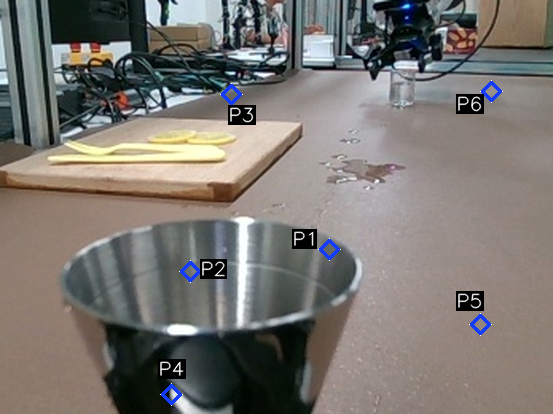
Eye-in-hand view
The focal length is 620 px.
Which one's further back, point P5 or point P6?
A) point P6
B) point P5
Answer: A
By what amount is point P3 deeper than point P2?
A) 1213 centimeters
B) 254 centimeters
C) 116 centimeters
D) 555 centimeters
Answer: C
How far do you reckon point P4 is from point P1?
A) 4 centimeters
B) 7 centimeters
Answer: A
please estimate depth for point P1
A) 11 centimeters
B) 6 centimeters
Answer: A
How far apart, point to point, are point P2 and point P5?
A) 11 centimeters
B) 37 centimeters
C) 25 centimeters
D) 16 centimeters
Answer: C
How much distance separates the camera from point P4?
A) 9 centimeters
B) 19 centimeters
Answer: A
